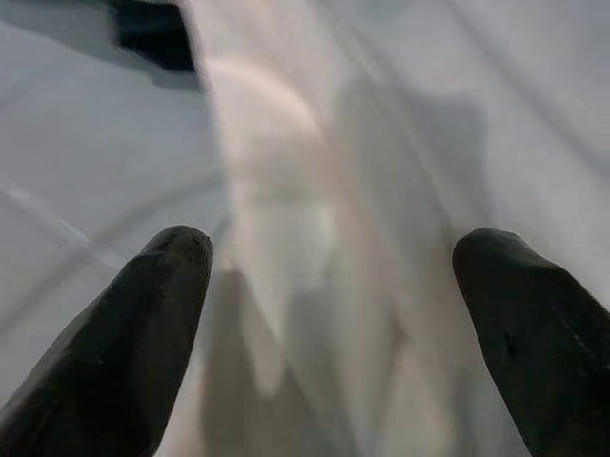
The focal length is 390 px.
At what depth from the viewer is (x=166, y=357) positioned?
7.1 centimetres

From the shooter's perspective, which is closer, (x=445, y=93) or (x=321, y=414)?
(x=321, y=414)

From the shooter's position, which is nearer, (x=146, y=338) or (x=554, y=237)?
(x=146, y=338)

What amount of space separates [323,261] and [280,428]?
4.3cm

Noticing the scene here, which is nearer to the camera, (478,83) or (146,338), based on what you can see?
(146,338)

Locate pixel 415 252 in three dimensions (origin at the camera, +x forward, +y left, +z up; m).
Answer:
(0.102, -0.029, -0.007)

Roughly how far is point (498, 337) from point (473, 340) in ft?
0.07

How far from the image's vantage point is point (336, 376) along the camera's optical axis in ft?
0.31

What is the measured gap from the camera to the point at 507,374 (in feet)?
0.24

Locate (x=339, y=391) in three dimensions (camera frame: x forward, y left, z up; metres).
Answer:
(0.095, -0.008, -0.041)

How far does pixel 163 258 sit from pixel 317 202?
46mm

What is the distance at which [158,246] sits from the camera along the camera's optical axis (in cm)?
8.6

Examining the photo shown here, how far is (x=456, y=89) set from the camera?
0.13m

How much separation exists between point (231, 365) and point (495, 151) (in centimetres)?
10.0

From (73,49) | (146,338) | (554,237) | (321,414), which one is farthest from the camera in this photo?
(73,49)

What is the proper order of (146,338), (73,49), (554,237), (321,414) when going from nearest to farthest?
1. (146,338)
2. (321,414)
3. (554,237)
4. (73,49)

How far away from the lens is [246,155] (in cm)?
11.7

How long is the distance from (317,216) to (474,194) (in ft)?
0.15

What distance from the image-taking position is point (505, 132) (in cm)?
12.5

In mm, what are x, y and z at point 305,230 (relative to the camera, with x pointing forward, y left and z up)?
(107, 0, -1)

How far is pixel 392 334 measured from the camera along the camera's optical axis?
0.10 m

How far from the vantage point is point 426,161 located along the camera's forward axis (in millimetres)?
111

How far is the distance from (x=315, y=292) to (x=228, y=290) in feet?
0.08
